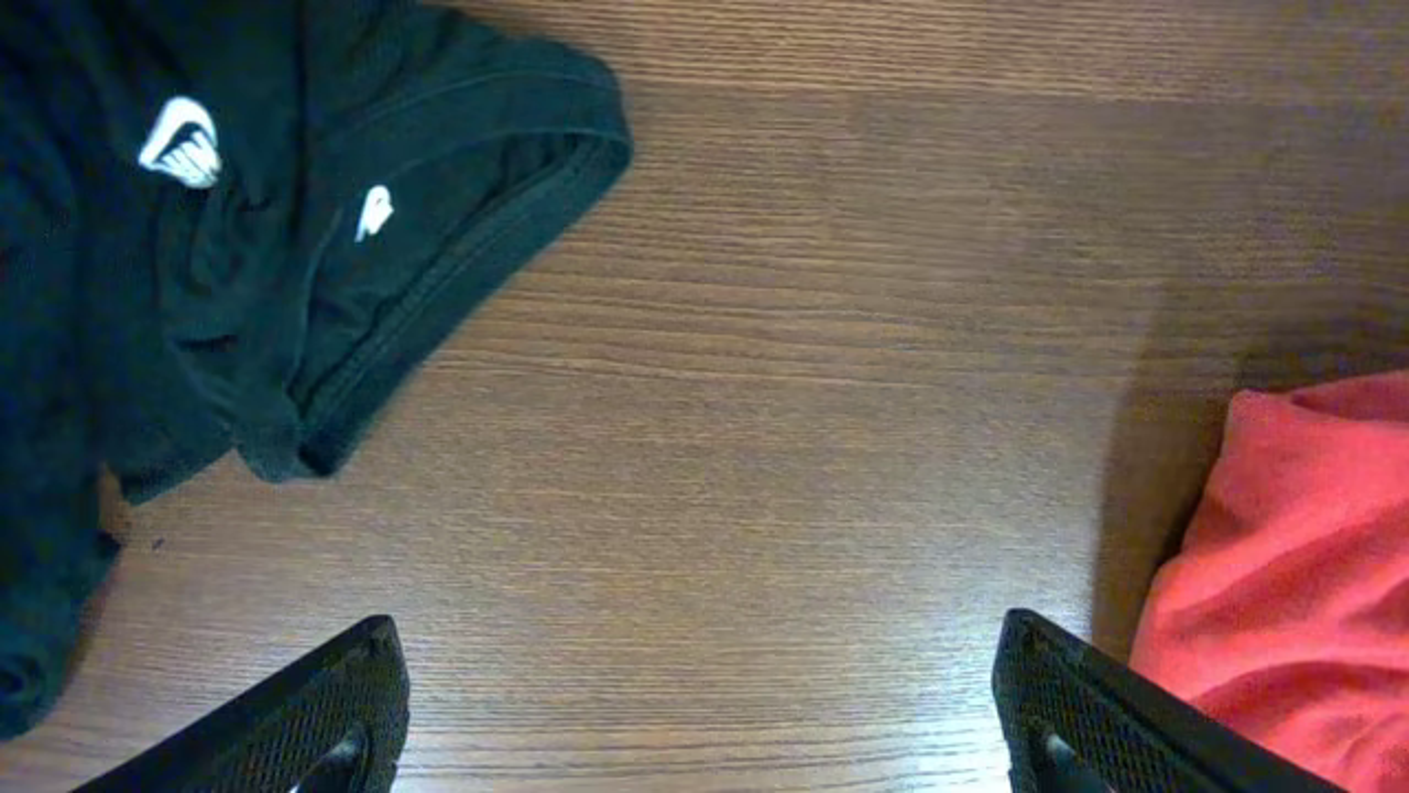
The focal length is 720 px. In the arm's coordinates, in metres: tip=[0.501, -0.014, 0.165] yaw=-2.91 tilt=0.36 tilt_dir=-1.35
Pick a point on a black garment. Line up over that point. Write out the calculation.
Black garment: pixel (296, 166)
Where the gripper would land: (702, 444)
Offset right in the picture: about -0.131 m
Offset up in the picture: about 0.094 m
Picture right, in the arm's axes = (cos(yaw), sin(yaw)) = (cos(-2.91), sin(-2.91)) = (-0.973, -0.230)
Picture up, in the arm's axes = (-sin(yaw), cos(yaw)) = (0.230, -0.973)
Move = offset right * picture right + offset up * picture up = -0.131 * (-0.973, -0.230) + 0.094 * (0.230, -0.973) = (0.149, -0.061) m
New position = tip + move = (0.501, -0.014) + (0.149, -0.061) = (0.650, -0.075) m
Length of the move = sqrt(0.149^2 + (-0.061)^2) = 0.161 m
Already lined up (within 0.02 m)? 0.161 >= 0.02, so no
